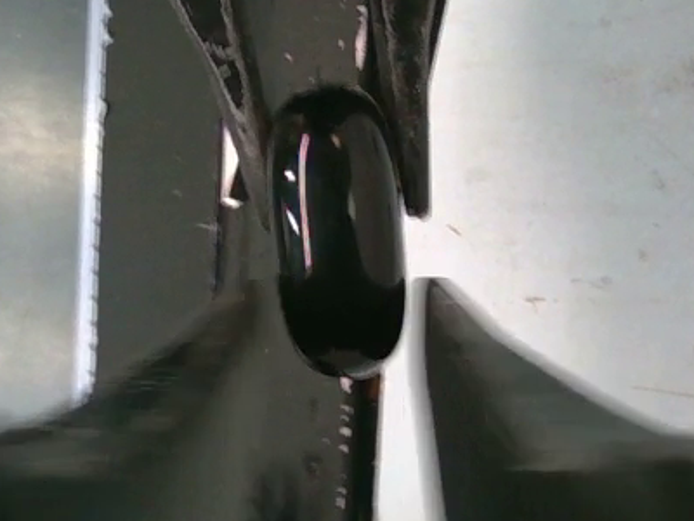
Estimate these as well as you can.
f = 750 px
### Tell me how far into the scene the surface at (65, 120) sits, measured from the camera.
about 33.3 centimeters

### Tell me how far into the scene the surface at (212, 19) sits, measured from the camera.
about 12.4 centimeters

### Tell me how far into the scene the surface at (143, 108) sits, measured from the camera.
about 32.0 centimeters

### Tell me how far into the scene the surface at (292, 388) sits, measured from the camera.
about 31.0 centimeters

